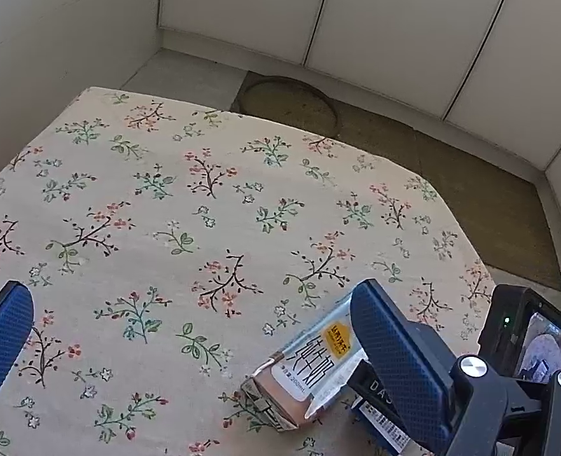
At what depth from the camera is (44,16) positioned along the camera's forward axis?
440mm

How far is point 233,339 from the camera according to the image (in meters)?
0.289

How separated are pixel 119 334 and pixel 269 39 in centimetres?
81.4

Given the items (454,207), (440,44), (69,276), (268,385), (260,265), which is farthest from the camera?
(454,207)

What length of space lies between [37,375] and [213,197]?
21.3 centimetres

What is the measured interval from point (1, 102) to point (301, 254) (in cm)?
45.5

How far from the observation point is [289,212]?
0.367m

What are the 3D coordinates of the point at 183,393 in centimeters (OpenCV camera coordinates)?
(-6.2, 11.8, 25.4)

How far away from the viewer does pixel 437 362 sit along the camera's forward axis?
8.1cm

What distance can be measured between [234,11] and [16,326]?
3.000ft

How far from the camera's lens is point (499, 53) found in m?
0.770

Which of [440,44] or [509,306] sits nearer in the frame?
[509,306]

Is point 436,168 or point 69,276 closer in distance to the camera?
point 69,276

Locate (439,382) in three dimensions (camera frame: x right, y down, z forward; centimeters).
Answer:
(3.6, 3.4, 7.6)

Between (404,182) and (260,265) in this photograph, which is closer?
(260,265)

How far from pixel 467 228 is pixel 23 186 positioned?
86.9 cm

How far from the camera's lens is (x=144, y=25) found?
0.798 meters

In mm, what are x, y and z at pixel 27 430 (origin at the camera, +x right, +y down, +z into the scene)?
(-157, 144, 198)

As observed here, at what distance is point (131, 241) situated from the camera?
1.002 feet

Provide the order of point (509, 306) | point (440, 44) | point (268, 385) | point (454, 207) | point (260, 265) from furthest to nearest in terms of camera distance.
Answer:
point (454, 207)
point (440, 44)
point (260, 265)
point (268, 385)
point (509, 306)

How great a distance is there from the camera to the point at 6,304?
8.1 centimetres

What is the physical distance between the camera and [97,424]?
220 millimetres

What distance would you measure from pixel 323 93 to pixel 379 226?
678 millimetres
